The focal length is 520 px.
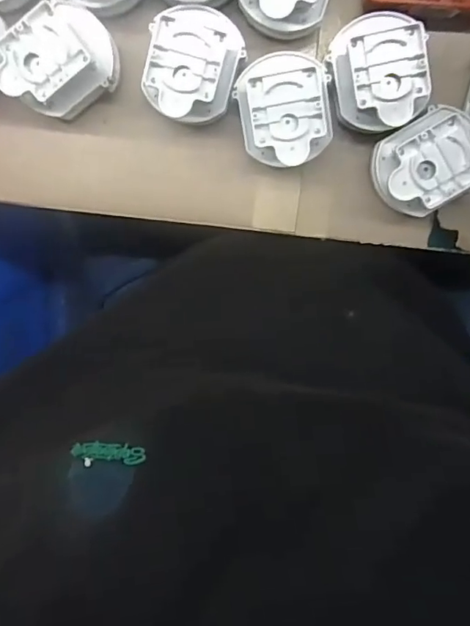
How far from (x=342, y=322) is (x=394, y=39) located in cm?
16.8

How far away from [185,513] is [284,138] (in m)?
0.218

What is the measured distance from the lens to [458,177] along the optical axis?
0.308m

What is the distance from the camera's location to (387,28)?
291 millimetres

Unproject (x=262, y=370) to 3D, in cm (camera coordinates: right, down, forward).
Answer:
(1.4, 3.0, 27.8)

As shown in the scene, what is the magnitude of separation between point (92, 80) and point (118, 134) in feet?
0.138

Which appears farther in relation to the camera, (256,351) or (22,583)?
(256,351)

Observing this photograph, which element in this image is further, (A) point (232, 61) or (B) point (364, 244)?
(B) point (364, 244)

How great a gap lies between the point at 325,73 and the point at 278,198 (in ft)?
0.290

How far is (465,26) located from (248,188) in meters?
0.178

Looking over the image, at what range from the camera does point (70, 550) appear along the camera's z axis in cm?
17.8

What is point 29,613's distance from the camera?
161mm

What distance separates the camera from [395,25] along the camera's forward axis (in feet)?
0.963

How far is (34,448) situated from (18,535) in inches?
1.51

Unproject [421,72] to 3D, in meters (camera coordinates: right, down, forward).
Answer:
(0.111, -0.143, 0.295)

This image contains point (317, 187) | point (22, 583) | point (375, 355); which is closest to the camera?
point (22, 583)

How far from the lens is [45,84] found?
30.8cm

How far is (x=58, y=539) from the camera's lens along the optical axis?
0.181 metres

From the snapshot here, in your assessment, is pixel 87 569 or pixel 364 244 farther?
pixel 364 244

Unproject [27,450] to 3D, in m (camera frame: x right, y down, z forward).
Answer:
(-0.083, 0.055, 0.212)

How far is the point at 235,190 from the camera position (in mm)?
366

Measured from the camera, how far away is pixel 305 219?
36.6cm

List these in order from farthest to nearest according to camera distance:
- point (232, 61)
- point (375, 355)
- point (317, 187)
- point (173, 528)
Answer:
point (317, 187), point (232, 61), point (375, 355), point (173, 528)
